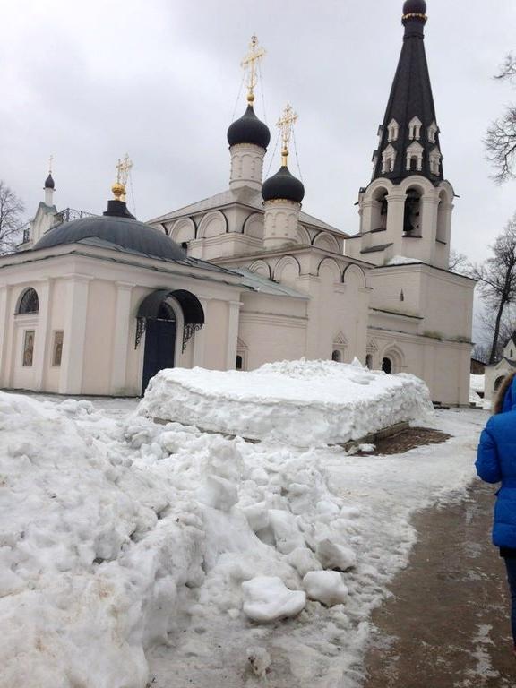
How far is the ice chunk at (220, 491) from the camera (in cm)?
387.7
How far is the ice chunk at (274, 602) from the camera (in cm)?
308.8
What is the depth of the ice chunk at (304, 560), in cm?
362.5
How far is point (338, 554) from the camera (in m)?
3.828
